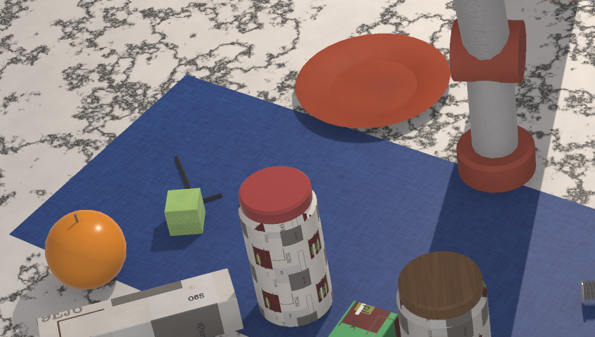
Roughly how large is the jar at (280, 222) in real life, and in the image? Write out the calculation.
Actual size ≈ 15.4 cm
Endpoints: (269, 167), (301, 325)
Size in the image = √((301 - 269)² + (325 - 167)²) = 161 px
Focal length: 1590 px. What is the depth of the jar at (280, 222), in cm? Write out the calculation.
Depth = focal length × actual size / size in the image = 1590 × 15.4 / 161 = 152.1 cm
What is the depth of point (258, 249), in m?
1.42
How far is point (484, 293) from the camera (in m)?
1.34
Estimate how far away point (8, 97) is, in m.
1.83
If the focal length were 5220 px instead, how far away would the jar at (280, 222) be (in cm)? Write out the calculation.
Depth = focal length × actual size / size in the image = 5220 × 15.4 / 161 = 499.3 cm
